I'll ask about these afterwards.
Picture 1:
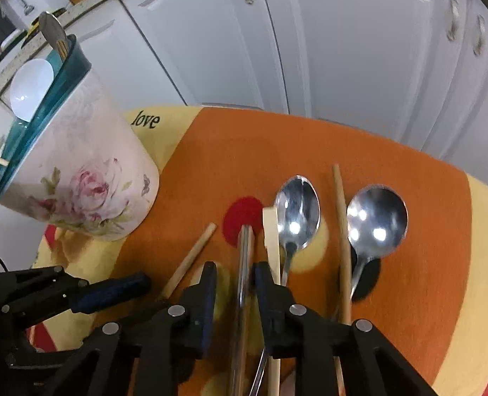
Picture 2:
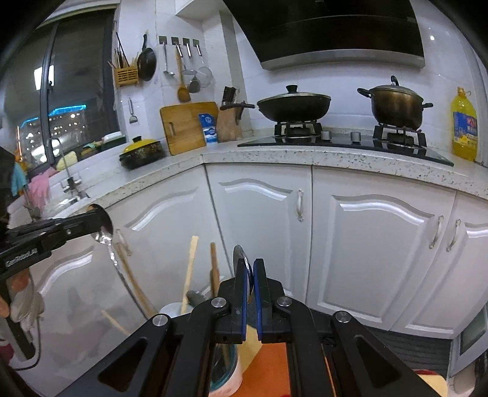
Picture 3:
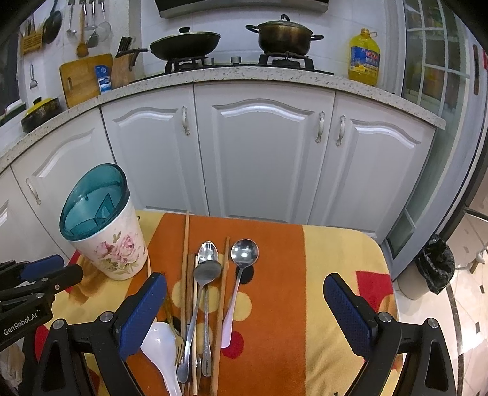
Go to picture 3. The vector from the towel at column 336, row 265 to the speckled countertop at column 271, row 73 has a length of 19.9 inches.
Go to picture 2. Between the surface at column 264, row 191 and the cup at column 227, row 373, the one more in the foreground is the cup at column 227, row 373.
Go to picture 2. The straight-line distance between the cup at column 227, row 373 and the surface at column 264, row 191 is 21.7 inches.
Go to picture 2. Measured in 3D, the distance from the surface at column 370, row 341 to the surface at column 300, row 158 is 19.1 inches.
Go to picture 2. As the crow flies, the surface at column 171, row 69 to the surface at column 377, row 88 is 39.3 inches.
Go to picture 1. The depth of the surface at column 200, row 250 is 5.4 inches.
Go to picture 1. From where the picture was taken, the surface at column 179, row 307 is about 2.9 inches away.
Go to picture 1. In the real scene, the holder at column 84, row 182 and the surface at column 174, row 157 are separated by 3.7 inches, point to point.
